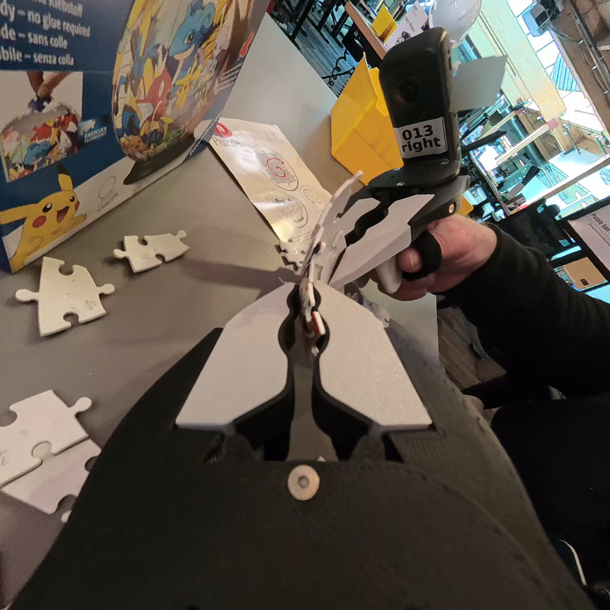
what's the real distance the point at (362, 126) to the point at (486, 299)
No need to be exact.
30 centimeters

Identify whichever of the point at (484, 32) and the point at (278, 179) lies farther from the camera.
the point at (484, 32)

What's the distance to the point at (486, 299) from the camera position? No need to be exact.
28 centimeters

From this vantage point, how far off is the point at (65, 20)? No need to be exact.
7 centimeters

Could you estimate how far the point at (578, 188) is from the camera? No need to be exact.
458 centimeters

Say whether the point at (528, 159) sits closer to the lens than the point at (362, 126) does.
no

